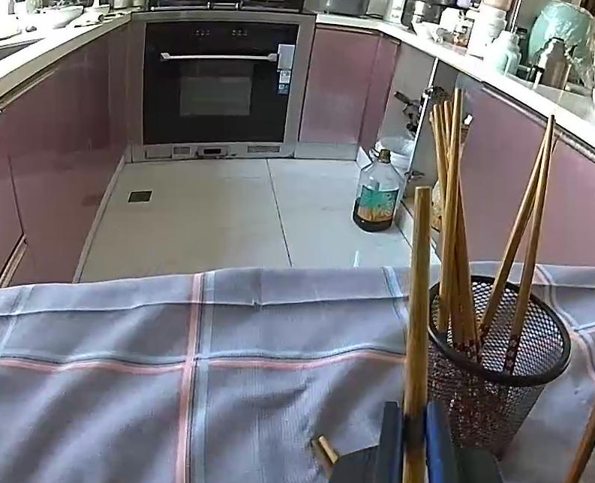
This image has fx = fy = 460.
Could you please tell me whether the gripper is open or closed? Closed on a wooden stick
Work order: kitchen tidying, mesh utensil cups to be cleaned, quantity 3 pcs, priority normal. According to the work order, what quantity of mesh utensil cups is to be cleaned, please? 3 pcs
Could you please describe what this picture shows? A gripper holds a wooden stick above a cloth-covered table beside a black mesh cup of chopsticks, with a kitchen of pinkish cabinets and a built-in oven behind.
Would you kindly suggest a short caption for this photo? Gripper sorting chopsticks in a kitchen
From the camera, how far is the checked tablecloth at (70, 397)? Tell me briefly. The depth is 275 millimetres.
